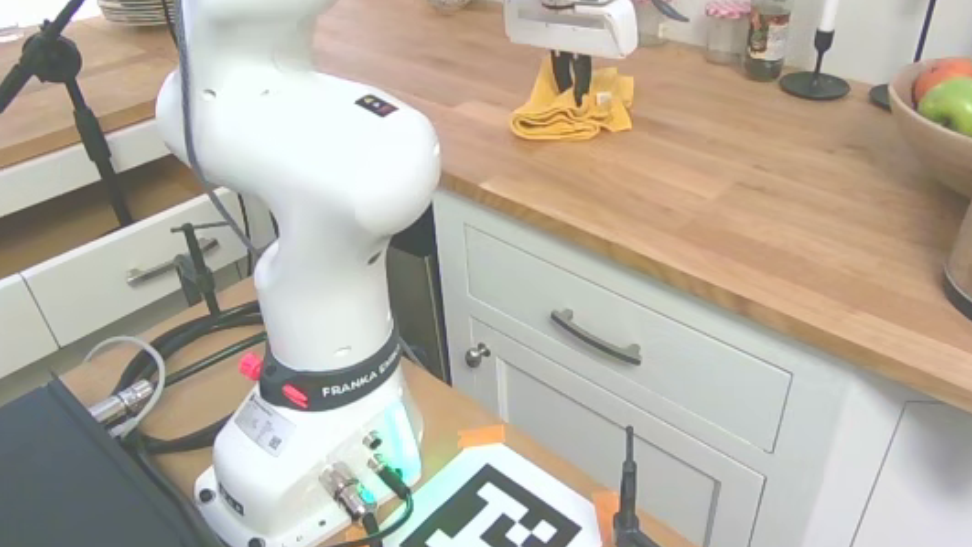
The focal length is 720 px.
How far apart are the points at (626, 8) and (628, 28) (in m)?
0.03
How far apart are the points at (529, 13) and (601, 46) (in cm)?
11.9
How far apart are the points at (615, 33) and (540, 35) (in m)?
0.13
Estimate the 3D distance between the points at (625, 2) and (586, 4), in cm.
5.1
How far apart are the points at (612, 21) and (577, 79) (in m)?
0.12
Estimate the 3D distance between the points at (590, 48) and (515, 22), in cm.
12.6
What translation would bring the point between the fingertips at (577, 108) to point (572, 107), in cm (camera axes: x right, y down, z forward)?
-0.8, -0.2, -0.7
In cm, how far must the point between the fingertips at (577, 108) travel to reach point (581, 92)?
3.6
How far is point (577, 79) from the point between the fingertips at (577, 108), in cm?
5.8
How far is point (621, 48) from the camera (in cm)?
92.1
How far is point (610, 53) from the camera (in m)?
0.94
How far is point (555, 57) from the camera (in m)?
1.01
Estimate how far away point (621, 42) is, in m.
0.92
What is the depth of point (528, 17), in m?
0.99
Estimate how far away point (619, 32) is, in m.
0.91
